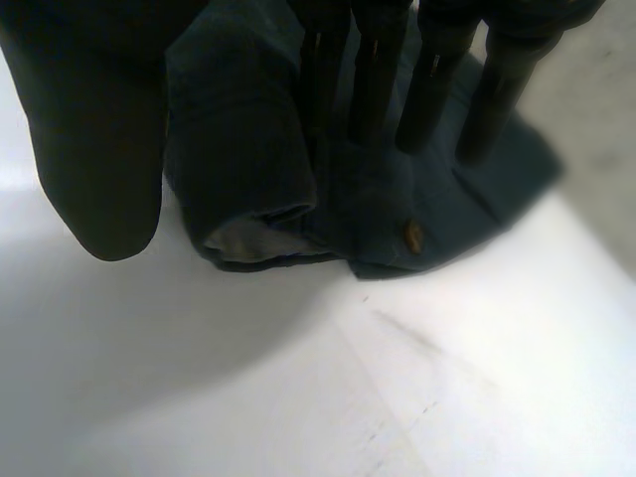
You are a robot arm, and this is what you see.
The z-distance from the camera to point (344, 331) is 0.160m.
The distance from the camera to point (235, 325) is 0.137m.
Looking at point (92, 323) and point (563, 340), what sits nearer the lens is point (92, 323).
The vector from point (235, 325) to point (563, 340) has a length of 0.240m.
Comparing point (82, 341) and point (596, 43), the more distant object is point (596, 43).
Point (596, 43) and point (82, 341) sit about 0.662m from each other.
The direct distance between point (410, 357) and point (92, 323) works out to 0.125m.
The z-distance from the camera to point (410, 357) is 0.172m.
